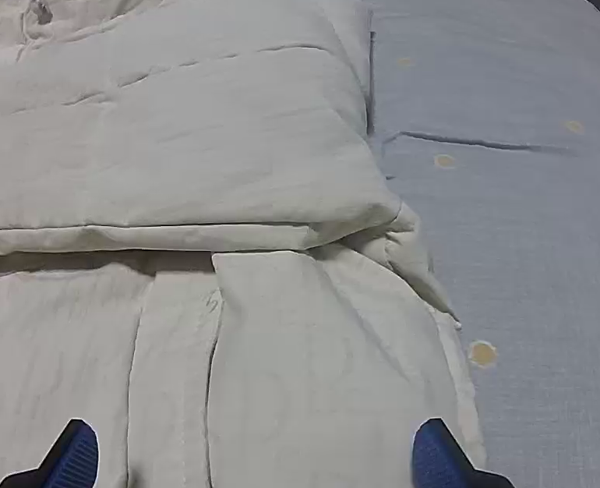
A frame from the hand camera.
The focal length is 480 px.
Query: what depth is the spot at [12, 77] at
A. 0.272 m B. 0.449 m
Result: A
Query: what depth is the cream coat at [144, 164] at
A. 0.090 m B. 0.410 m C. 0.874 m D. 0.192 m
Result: D
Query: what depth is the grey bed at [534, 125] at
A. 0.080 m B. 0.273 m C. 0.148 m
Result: B
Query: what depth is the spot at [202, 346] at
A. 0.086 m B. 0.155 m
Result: B
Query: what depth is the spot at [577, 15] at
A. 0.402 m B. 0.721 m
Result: A
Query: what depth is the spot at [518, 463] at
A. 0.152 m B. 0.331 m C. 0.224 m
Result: A
